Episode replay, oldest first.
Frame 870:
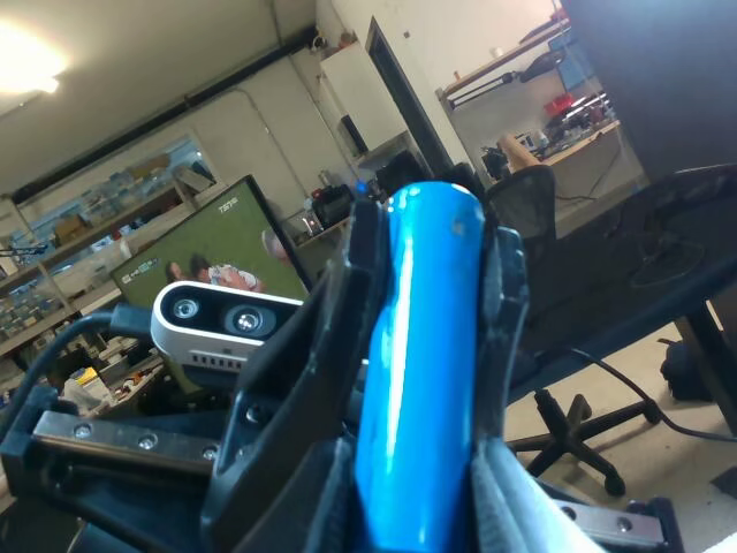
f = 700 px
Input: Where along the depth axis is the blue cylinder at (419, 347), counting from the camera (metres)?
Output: 0.11
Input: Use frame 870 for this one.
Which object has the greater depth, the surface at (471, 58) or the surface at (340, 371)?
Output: surface at (471, 58)
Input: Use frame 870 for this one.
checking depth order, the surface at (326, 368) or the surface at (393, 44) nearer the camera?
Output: surface at (326, 368)
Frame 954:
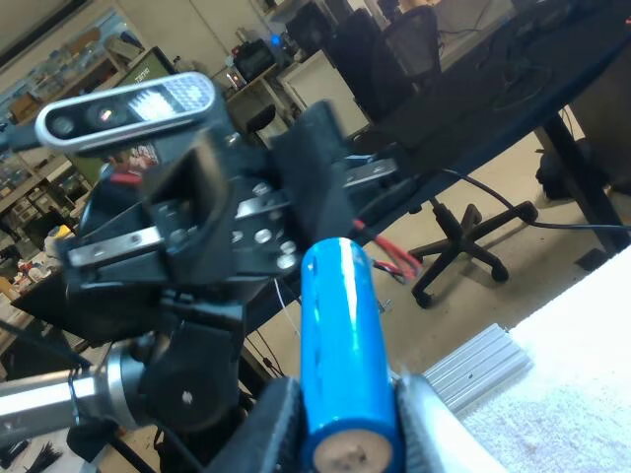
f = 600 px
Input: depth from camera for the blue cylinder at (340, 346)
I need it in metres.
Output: 0.10
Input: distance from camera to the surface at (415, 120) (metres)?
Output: 1.45
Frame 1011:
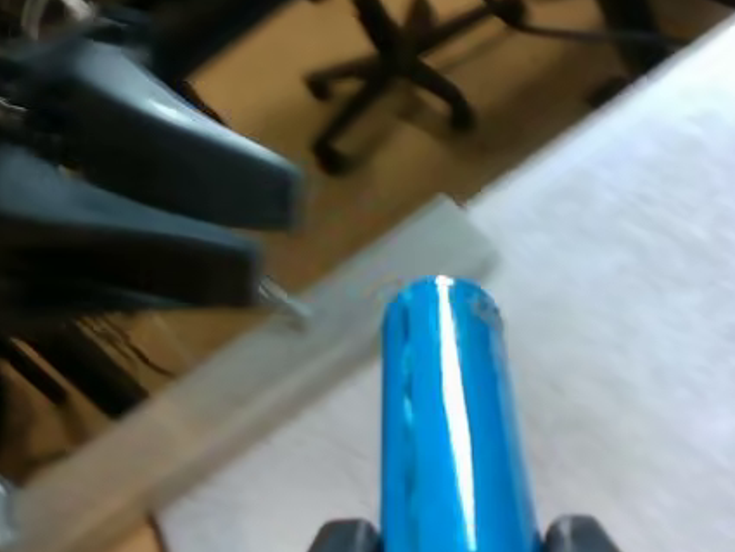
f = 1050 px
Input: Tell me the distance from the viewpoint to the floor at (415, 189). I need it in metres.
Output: 2.23
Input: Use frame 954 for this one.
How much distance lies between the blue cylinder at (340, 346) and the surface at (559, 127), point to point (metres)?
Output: 1.57
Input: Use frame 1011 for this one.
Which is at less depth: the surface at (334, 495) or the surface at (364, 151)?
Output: surface at (334, 495)
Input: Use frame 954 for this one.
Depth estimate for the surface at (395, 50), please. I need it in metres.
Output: 2.36
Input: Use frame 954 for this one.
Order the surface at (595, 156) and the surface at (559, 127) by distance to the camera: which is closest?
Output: surface at (559, 127)
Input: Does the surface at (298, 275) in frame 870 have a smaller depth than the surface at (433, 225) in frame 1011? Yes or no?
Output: no
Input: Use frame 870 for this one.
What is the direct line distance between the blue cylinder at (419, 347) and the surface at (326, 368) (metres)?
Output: 0.03
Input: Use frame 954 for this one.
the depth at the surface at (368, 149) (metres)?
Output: 1.47
